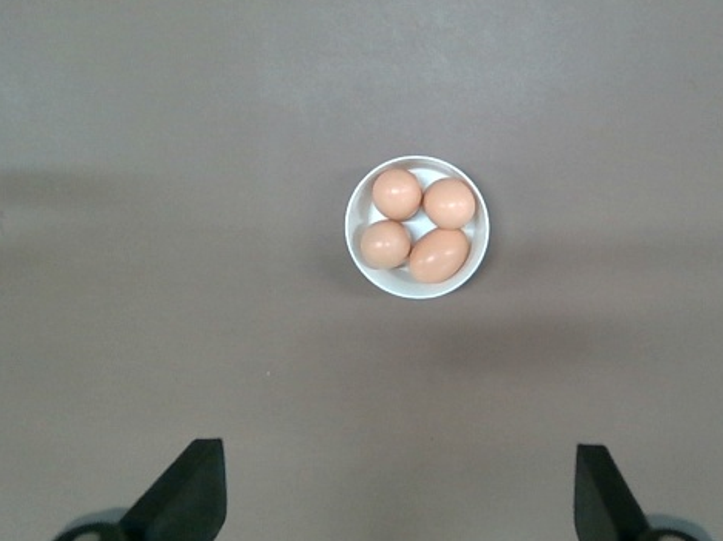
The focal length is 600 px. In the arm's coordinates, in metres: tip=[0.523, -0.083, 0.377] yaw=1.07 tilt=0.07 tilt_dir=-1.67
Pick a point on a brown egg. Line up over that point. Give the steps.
Brown egg: at (438, 255)
Where the gripper would land: (455, 252)
Error right in the picture ≈ -0.014 m
Error up in the picture ≈ -0.002 m
Picture right, in the arm's axes = (cos(yaw), sin(yaw)) = (cos(1.07), sin(1.07)) = (0.480, 0.877)
Picture up, in the arm's axes = (-sin(yaw), cos(yaw)) = (-0.877, 0.480)
Move = error right × picture right + error up × picture up = -0.014 × (0.480, 0.877) + (-0.002) × (-0.877, 0.480) = (-0.005, -0.013) m
New position = tip + move = (0.523, -0.083) + (-0.005, -0.013) = (0.518, -0.096) m
Length of the move = √((-0.005)² + (-0.013)²) = 0.014 m
Lined up already (within 0.02 m)? 0.014 < 0.02, so yes
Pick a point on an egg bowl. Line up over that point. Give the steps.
Egg bowl: at (429, 170)
Where the gripper would land: (455, 252)
Error right in the picture ≈ -0.023 m
Error up in the picture ≈ 0.066 m
Picture right, in the arm's axes = (cos(yaw), sin(yaw)) = (cos(1.07), sin(1.07)) = (0.480, 0.877)
Picture up, in the arm's axes = (-sin(yaw), cos(yaw)) = (-0.877, 0.480)
Move = error right × picture right + error up × picture up = -0.023 × (0.480, 0.877) + 0.066 × (-0.877, 0.480) = (-0.069, 0.012) m
New position = tip + move = (0.523, -0.083) + (-0.069, 0.012) = (0.454, -0.071) m
Length of the move = √((-0.069)² + 0.012²) = 0.070 m
Lined up already (within 0.02 m)? 0.070 ≥ 0.02, so no
